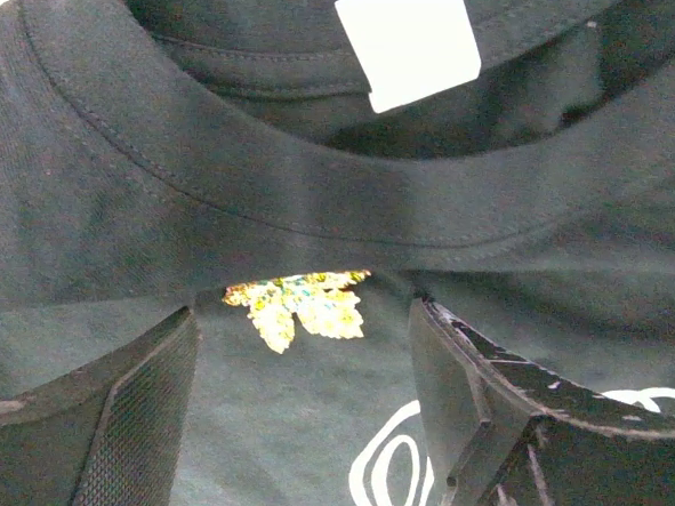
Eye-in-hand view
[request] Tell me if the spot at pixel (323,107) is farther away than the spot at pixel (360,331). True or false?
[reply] false
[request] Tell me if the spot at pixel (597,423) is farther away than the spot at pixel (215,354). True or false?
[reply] false
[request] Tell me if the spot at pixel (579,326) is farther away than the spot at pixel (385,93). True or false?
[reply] true
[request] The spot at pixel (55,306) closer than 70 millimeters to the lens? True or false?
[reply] false
